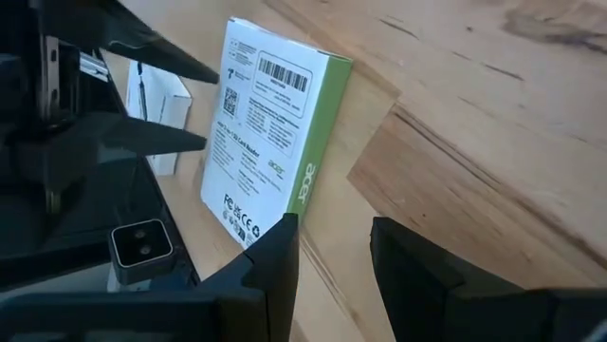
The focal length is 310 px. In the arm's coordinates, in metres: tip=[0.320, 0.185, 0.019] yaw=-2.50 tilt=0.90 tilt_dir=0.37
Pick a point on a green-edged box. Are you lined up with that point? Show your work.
Green-edged box: at (275, 128)
Going straight down, the gripper lands at: (384, 212)
Error right in the image ≈ -0.053 m
Error up in the image ≈ 0.034 m
Image right, in the arm's axes = (cos(yaw), sin(yaw)) = (cos(-2.50), sin(-2.50)) = (-0.801, -0.598)
Image up, in the arm's axes = (-sin(yaw), cos(yaw)) = (0.598, -0.801)
Move = error right × image right + error up × image up = -0.053 × (-0.801, -0.598) + 0.034 × (0.598, -0.801) = (0.063, 0.004) m
New position = tip + move = (0.320, 0.185) + (0.063, 0.004) = (0.383, 0.189) m
Distance to move = √(0.063² + 0.004²) = 0.063 m
Lined up (within 0.02 m)? 0.063 ≥ 0.02, so no
